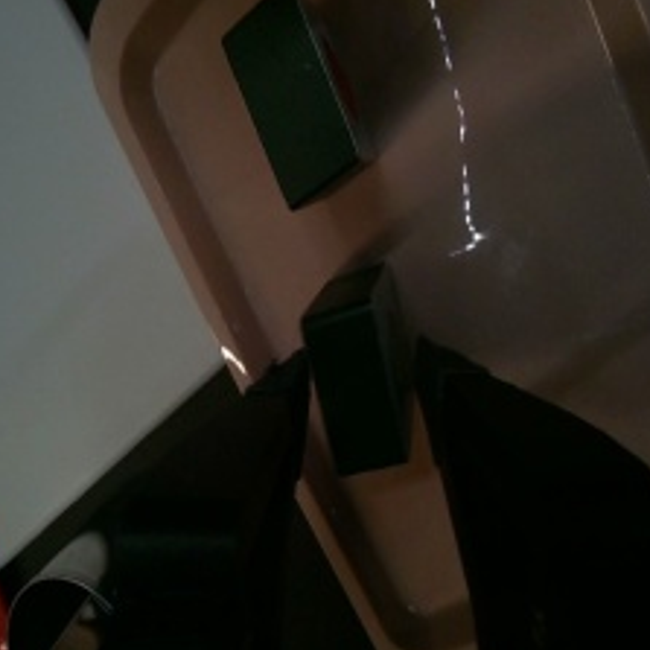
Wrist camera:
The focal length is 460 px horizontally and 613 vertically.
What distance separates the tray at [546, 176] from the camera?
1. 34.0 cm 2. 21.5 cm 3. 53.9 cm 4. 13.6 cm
4. 13.6 cm

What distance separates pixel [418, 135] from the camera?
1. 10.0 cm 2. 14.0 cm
2. 14.0 cm

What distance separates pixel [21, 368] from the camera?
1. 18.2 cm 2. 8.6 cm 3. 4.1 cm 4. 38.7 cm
1. 18.2 cm

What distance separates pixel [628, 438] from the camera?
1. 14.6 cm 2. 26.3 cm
1. 14.6 cm

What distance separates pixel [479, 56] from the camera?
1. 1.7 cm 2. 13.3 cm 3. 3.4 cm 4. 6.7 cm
2. 13.3 cm

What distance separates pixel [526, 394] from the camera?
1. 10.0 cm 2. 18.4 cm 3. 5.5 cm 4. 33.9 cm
1. 10.0 cm

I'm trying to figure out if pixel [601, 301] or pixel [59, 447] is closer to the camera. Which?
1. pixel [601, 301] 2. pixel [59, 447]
1. pixel [601, 301]

